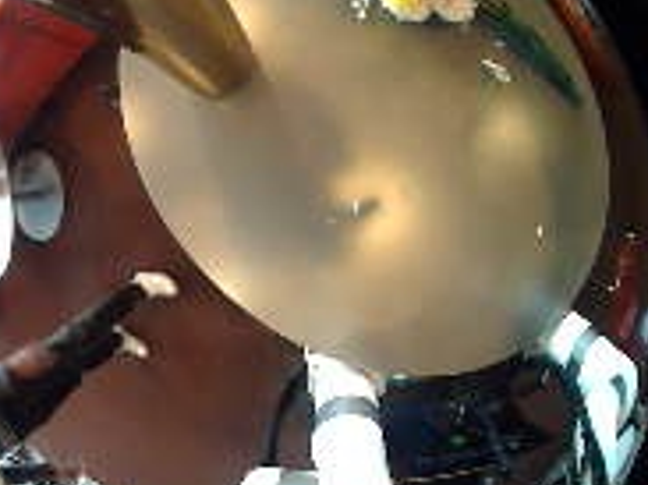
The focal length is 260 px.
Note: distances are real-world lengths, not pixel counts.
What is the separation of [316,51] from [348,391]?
45.0 centimetres

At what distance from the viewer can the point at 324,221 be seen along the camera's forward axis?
13.80 inches

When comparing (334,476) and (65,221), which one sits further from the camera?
(65,221)

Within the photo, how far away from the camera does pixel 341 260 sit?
36.0cm

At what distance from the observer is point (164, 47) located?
0.166 m

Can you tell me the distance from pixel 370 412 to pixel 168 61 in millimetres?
461

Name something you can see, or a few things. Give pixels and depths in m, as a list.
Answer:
- round table (416,189): 0.351 m

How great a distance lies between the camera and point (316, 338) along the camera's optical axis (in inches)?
14.88

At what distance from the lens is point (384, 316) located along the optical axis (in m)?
0.377

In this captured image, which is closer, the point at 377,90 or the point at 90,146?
the point at 377,90

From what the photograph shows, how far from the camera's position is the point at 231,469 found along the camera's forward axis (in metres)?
1.424

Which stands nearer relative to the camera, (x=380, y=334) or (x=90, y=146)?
(x=380, y=334)

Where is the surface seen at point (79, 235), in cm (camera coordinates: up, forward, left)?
(8.0, 109.0, 137.8)

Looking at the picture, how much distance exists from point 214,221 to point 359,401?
1.041 ft

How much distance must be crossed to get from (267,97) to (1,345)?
11.000 feet

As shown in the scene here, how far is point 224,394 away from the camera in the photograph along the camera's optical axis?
4.290ft

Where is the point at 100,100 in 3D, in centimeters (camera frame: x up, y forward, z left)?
(83.5, 98.9, 108.7)

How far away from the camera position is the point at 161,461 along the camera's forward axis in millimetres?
1402
